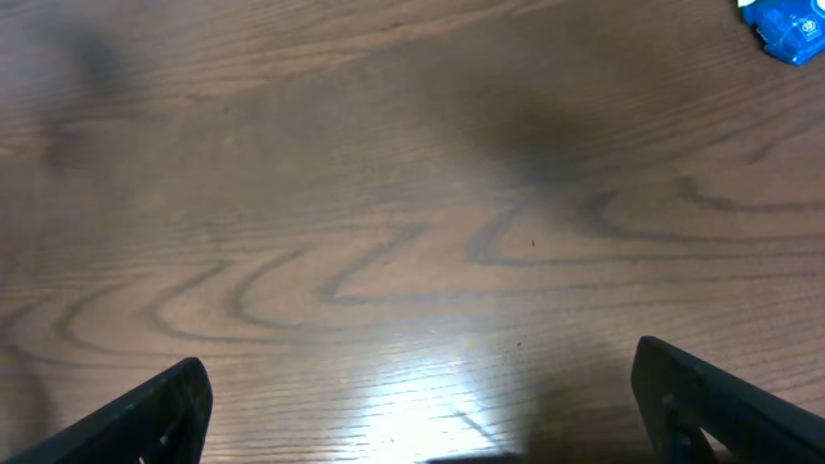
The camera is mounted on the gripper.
Q1. Tell me the along-axis distance from the gripper's tips to the blue Oreo packet. Measure in centimetres. Digits only.
A1. 26.7

Q2. How far to the side of the end effector does the blue Oreo packet lie (centimetres)? Digits only. Use signs: + is right.
A2. +28.3

Q3. In the gripper's frame of reference, is the blue Oreo packet up or down from the jaws' axis, and how much (centimetres)? Digits only. Count down as positive.
A3. -7.6

